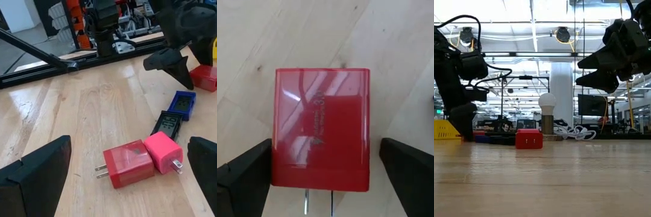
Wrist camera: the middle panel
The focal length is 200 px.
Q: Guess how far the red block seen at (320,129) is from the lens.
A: 8.5 centimeters
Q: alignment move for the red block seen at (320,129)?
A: Left 0.5 centimeters, up 1.9 centimeters
